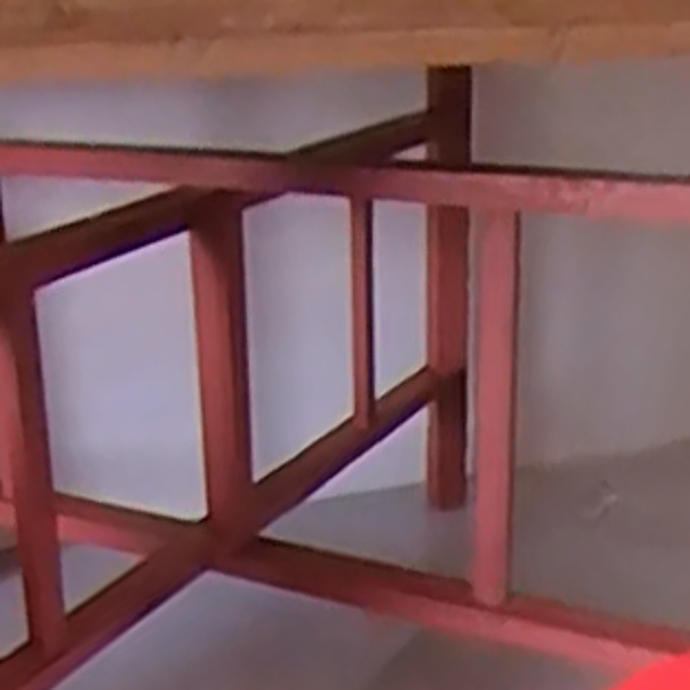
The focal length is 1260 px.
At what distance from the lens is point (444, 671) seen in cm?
192.4

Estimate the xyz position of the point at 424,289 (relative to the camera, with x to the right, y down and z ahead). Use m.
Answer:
(0.110, -0.077, 1.762)

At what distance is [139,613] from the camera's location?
129.9 cm

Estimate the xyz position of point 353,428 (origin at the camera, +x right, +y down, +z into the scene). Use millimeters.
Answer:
(11, 114, 1722)

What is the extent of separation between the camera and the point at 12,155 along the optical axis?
1537mm

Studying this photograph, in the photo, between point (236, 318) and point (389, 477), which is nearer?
point (236, 318)

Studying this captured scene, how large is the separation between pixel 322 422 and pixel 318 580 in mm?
283

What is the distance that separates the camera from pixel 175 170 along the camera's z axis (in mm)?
1527

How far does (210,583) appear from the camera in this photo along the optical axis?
4.544 feet

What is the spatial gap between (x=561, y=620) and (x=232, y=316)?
0.466 meters

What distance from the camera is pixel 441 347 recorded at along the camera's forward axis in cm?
186.0

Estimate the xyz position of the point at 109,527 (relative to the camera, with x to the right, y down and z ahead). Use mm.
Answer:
(-300, 233, 1584)

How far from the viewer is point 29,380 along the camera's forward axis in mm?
1103

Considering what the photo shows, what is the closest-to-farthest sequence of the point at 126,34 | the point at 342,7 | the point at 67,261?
the point at 342,7 → the point at 126,34 → the point at 67,261

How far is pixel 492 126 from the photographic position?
5.922 ft

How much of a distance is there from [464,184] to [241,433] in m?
0.486

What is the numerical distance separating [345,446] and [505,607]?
0.444 meters

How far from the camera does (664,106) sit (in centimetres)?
184.3

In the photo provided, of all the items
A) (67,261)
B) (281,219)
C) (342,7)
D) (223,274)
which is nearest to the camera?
(342,7)

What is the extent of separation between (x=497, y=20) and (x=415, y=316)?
96.6cm

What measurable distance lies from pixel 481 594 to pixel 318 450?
0.428m

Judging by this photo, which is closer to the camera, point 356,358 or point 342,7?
point 342,7

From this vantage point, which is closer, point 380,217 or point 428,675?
point 380,217
